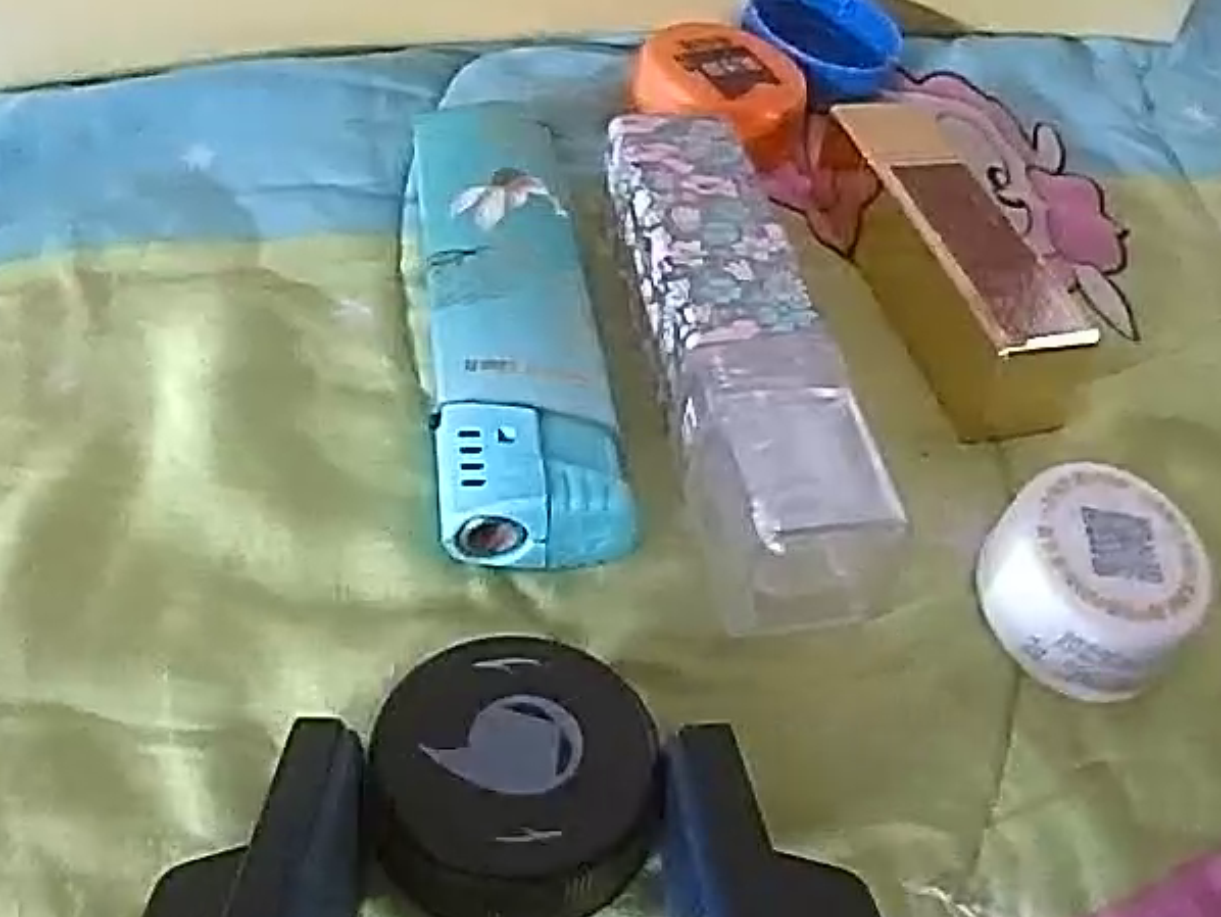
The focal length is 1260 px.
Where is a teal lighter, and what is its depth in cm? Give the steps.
Location: (511, 342)
Opposite edges: (415, 346), (601, 323)
Span in pixels = sqrt((601 - 415)^2 + (346 - 323)^2) = 187 px
True span ≈ 2.4 cm
Distance = focal length * true span / span in pixels = 1260 * 2.4 / 187 = 16.2 cm
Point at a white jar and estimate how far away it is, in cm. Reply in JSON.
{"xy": [1093, 581], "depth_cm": 14.0}
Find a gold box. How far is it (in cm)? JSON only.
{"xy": [966, 270], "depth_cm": 17.1}
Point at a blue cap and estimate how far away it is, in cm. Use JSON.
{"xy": [823, 29], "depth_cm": 23.6}
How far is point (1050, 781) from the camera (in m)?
0.136
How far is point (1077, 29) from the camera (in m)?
0.265
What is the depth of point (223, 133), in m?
0.197
